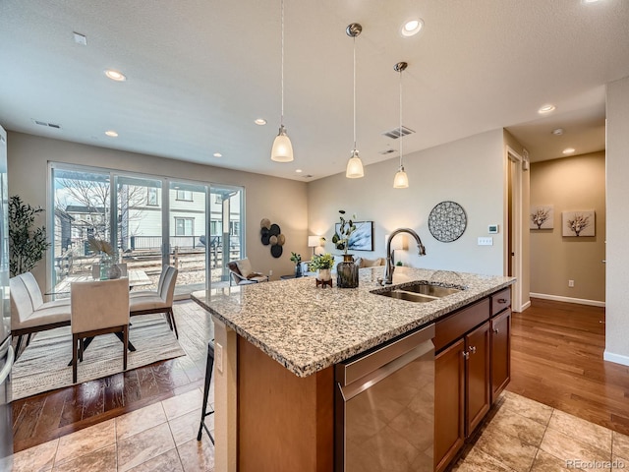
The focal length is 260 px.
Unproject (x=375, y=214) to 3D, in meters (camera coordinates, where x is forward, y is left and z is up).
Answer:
(5.76, -1.35, 0.46)

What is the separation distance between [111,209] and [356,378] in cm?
561

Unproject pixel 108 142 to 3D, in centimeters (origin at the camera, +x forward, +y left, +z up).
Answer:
(443, 347, 158)

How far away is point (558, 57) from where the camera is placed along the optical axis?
7.48 ft

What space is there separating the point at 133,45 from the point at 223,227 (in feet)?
14.3

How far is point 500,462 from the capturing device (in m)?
1.53

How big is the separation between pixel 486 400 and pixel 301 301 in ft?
4.82

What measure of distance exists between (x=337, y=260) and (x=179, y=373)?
4587 millimetres

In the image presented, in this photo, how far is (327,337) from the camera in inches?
36.8

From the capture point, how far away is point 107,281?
2545 mm

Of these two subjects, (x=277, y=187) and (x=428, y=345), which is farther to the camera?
(x=277, y=187)

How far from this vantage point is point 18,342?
269 centimetres

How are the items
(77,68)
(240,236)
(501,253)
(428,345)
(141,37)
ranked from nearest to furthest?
1. (428,345)
2. (141,37)
3. (77,68)
4. (501,253)
5. (240,236)

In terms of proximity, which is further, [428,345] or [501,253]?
[501,253]

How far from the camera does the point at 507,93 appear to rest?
2.88m

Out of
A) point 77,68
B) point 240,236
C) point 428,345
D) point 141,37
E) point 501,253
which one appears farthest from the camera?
point 240,236

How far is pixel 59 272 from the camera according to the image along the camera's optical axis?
175 inches

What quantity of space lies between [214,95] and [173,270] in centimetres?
221

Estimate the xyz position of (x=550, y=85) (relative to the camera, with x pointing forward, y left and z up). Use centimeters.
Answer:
(270, -243, 155)

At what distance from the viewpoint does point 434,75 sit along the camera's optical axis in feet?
8.35

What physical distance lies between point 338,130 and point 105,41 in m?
2.74

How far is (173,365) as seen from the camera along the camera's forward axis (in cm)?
271

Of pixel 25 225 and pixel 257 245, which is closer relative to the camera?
pixel 25 225
